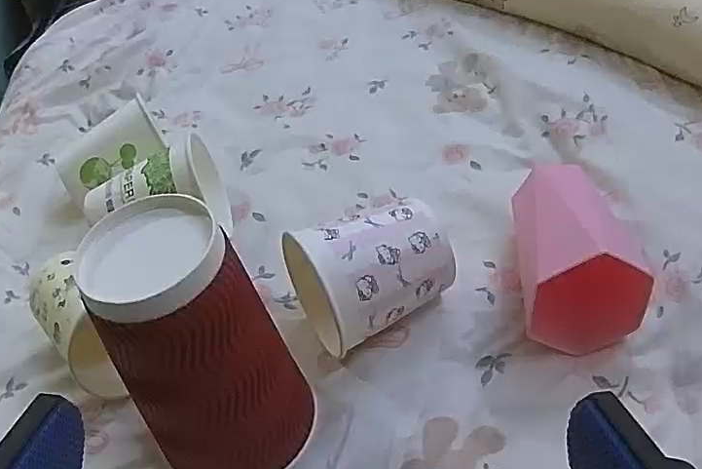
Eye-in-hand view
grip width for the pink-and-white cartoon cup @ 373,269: 5.5 cm
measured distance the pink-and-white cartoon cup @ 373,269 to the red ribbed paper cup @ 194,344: 10.1 cm
